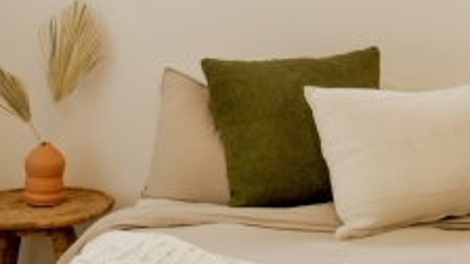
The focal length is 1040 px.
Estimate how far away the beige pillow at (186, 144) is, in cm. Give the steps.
Opposite edges: (189, 75), (169, 199)
Real size ~ 36.5 cm
Apparent size = sqrt((189 - 169)**2 + (199 - 75)**2) = 126 px
Distance = focal length * real size / apparent size = 1040 * 36.5 / 126 = 301.3 cm
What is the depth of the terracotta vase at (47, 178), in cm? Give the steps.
Opposite edges: (45, 142), (43, 206)
Real size ~ 19.5 cm
Apparent size = sqrt((45 - 43)**2 + (206 - 142)**2) = 64 px
Distance = focal length * real size / apparent size = 1040 * 19.5 / 64 = 316.9 cm
